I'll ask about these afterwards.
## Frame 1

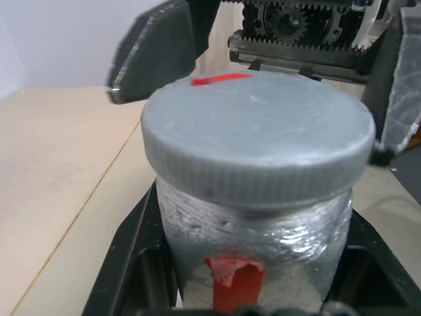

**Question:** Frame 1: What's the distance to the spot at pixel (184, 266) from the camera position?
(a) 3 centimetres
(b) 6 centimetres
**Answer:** b

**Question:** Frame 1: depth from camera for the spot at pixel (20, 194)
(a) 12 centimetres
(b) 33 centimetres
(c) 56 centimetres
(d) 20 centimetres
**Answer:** b

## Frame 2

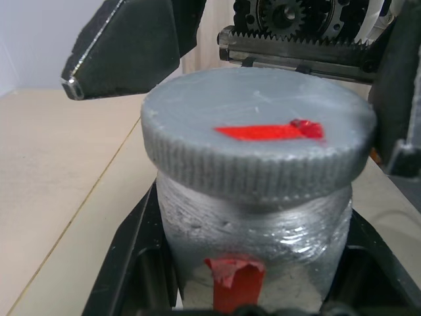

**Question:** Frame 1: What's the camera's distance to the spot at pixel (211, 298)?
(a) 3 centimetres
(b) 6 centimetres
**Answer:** b

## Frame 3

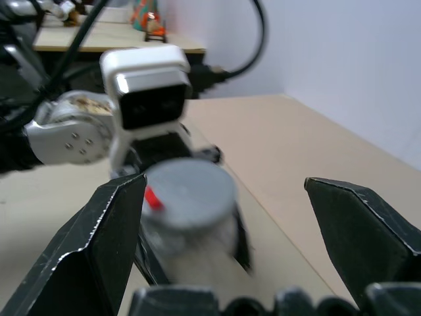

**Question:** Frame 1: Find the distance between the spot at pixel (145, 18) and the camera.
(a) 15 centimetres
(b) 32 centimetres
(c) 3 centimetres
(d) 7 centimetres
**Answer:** d

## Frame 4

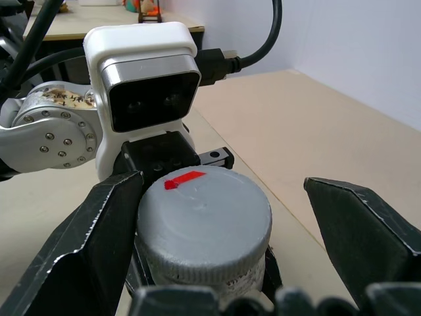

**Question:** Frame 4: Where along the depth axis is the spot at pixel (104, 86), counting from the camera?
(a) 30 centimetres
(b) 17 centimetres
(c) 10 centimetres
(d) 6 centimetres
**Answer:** c

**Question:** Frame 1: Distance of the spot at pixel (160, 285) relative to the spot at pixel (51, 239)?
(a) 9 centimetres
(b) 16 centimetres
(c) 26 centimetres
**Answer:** c

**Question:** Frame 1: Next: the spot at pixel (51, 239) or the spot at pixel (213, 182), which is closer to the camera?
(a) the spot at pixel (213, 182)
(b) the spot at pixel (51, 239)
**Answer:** a

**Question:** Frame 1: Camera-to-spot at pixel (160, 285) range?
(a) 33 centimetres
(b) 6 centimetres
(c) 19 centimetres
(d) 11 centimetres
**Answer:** b

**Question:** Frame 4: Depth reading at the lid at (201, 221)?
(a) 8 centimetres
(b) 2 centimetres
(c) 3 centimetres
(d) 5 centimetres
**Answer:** a

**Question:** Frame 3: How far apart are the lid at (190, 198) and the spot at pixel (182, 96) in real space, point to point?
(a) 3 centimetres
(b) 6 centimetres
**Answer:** b

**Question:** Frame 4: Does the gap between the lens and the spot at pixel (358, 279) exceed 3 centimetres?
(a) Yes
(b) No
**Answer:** a

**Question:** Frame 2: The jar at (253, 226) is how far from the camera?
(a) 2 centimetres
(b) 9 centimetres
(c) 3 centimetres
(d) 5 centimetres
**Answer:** d

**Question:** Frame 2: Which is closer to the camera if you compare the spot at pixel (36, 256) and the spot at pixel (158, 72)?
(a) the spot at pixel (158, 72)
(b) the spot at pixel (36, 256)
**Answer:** a

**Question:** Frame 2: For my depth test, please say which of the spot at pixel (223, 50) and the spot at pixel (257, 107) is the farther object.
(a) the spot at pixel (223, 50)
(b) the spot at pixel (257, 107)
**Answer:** a

